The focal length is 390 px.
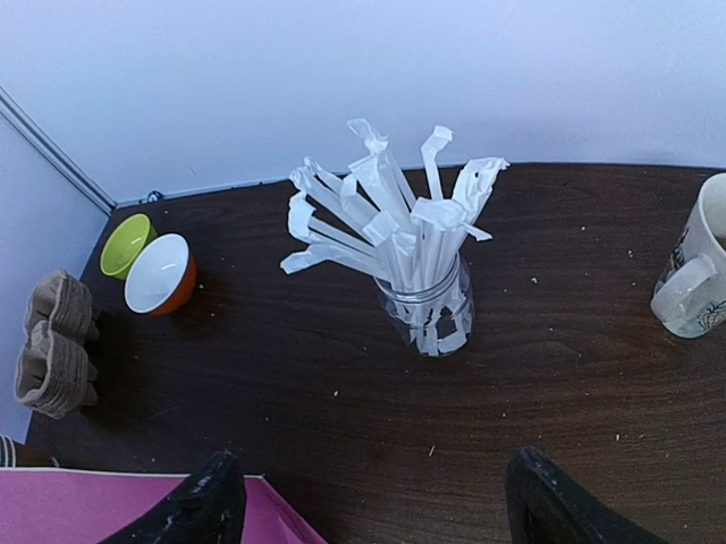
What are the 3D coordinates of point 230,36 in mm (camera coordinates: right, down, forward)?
(-156, -264, 364)

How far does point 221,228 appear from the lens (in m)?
0.535

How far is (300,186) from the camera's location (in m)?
0.196

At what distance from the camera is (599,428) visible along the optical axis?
0.886ft

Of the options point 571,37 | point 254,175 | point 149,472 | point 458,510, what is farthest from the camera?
point 254,175

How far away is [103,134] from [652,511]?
2.899 feet

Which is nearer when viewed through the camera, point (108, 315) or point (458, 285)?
point (458, 285)

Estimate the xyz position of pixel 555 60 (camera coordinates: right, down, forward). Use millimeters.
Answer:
(191, -213, 321)

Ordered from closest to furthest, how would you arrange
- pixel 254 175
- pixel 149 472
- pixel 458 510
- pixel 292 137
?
pixel 458 510, pixel 149 472, pixel 292 137, pixel 254 175

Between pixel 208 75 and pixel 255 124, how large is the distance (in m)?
0.096

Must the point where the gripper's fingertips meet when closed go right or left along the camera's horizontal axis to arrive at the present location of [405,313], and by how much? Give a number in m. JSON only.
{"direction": "right", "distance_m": 0.026}

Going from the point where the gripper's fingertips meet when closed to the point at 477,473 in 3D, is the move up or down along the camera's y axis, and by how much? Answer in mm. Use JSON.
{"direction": "down", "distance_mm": 118}

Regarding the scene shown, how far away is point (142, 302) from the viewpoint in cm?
44.9

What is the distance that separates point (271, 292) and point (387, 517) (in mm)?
279

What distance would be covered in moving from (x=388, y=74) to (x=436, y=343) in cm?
28.7

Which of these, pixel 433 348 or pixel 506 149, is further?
pixel 506 149

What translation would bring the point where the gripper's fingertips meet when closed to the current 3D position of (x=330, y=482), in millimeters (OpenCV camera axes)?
(-36, 142, 224)

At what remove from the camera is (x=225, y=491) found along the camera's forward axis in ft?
0.250

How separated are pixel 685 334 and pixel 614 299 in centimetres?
8.3

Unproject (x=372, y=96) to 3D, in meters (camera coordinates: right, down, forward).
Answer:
(0.005, -0.199, 0.416)

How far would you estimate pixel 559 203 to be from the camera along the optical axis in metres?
0.393

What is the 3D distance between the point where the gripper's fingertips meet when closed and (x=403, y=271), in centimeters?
14.4

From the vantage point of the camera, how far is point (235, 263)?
49.0cm

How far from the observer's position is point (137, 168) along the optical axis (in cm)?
60.6

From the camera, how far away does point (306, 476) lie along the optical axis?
325 mm

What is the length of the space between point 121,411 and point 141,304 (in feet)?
0.502

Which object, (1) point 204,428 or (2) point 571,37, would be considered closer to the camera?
(2) point 571,37
